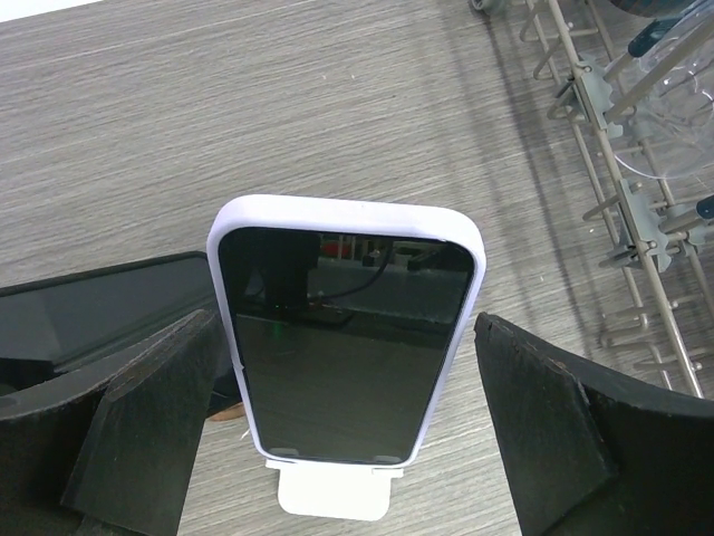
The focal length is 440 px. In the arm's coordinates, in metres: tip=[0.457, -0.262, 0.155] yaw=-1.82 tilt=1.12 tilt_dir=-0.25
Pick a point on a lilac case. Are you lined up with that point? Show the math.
Lilac case: pixel (348, 341)
Where the gripper would land, going straight down: (348, 324)
Gap right in the picture: about 0.001 m
Gap up in the picture: about -0.006 m
Picture right, in the arm's axes = (cos(yaw), sin(yaw)) = (cos(-1.82), sin(-1.82)) = (-0.247, -0.969)
Picture up, in the arm's axes = (-sin(yaw), cos(yaw)) = (0.969, -0.247)
Move = gap right * picture right + gap up * picture up = 0.001 * (-0.247, -0.969) + (-0.006) * (0.969, -0.247) = (-0.006, 0.001) m
New position = tip + move = (0.457, -0.262) + (-0.006, 0.001) = (0.451, -0.261) m
Length of the move = sqrt((-0.006)^2 + 0.001^2) = 0.006 m
Lined up (within 0.02 m)? 0.006 < 0.02, so yes
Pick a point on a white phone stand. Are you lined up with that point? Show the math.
White phone stand: pixel (333, 495)
Where the gripper would land, going straight down: (348, 324)
Gap right in the picture: about -0.011 m
Gap up in the picture: about -0.084 m
Picture right, in the arm's axes = (cos(yaw), sin(yaw)) = (cos(-1.82), sin(-1.82)) = (-0.247, -0.969)
Picture up, in the arm's axes = (-sin(yaw), cos(yaw)) = (0.969, -0.247)
Move = gap right * picture right + gap up * picture up = -0.011 * (-0.247, -0.969) + (-0.084) * (0.969, -0.247) = (-0.079, 0.031) m
New position = tip + move = (0.457, -0.262) + (-0.079, 0.031) = (0.378, -0.231) m
Length of the move = sqrt((-0.079)^2 + 0.031^2) = 0.085 m
Lined up (within 0.02 m)? 0.085 >= 0.02, so no
